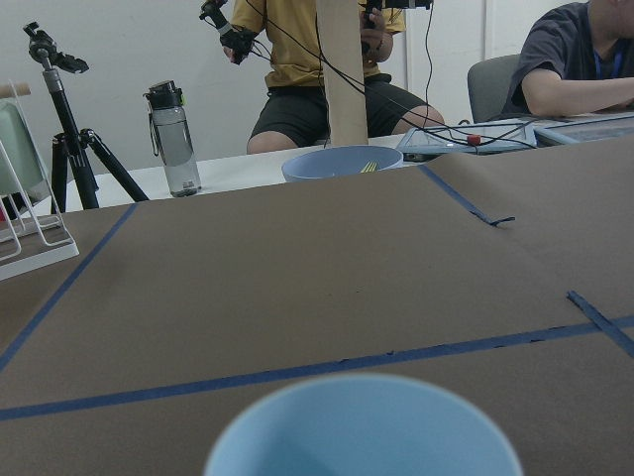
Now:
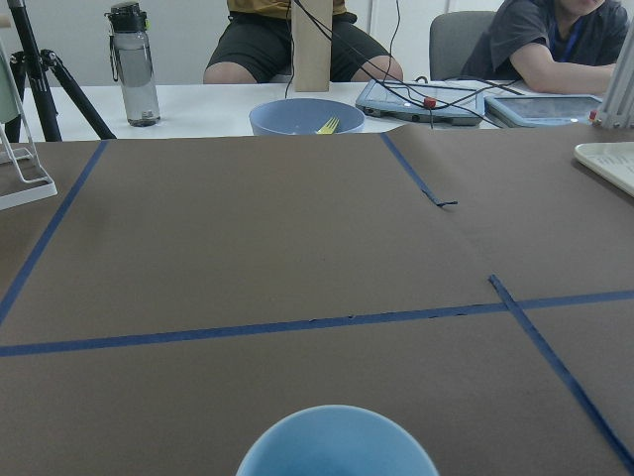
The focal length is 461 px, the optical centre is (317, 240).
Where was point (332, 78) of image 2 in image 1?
[372, 134]
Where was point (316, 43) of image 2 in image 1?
[350, 99]
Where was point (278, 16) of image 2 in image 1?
[314, 84]
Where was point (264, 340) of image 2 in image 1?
[282, 388]
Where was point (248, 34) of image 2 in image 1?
[286, 104]
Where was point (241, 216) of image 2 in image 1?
[265, 257]
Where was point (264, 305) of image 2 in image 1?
[285, 348]
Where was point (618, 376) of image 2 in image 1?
out of view
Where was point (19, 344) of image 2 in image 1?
[0, 409]
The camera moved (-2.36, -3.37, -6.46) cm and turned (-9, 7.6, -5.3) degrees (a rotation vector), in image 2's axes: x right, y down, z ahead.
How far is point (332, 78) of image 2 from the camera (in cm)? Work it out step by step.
Match in image 1: (372, 134)
Lens distortion: small
Corrected for the turn = (372, 134) rotated by (9, -7.6, 5.3) degrees = (325, 59)
Disparity in y = 59 - 78 = -19 px
Pixels from centre = 59 - 240 = -181 px
Depth = (focal length × move down - pixels from centre × move ahead) / disparity = (461 × (-3.37) - (-181) × (-6.46)) / (-19) = (-1553.57 - 1169.26) / (-19) = -2722.83 / (-19) = 143.3 cm
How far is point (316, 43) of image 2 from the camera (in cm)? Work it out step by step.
Match in image 1: (350, 99)
Lens distortion: small
Corrected for the turn = (350, 99) rotated by (9, -7.6, 5.3) degrees = (306, 17)
Disparity in y = 17 - 43 = -26 px
Pixels from centre = 17 - 240 = -223 px
Depth = (focal length × move down - pixels from centre × move ahead) / disparity = (461 × (-3.37) - (-223) × (-6.46)) / (-26) = (-1553.57 - 1440.58) / (-26) = -2994.15 / (-26) = 115.2 cm
